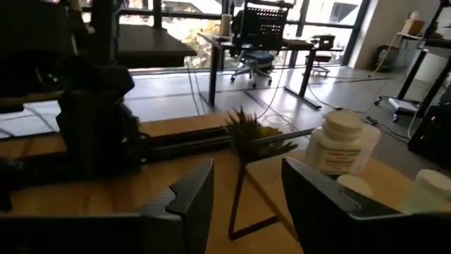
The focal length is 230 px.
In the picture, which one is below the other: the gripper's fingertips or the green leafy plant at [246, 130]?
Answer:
the gripper's fingertips
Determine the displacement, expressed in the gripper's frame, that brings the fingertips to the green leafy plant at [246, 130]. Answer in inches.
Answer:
0.9in right, then 4.7in down, then 13.6in forward
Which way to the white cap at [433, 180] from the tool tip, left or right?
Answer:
right
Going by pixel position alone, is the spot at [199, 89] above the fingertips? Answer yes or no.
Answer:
yes
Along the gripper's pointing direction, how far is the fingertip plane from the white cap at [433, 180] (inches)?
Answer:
2.9in
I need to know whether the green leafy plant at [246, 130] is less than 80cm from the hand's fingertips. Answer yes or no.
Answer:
yes
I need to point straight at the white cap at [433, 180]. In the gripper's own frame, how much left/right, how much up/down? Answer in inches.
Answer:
6.6in right, then 2.3in down
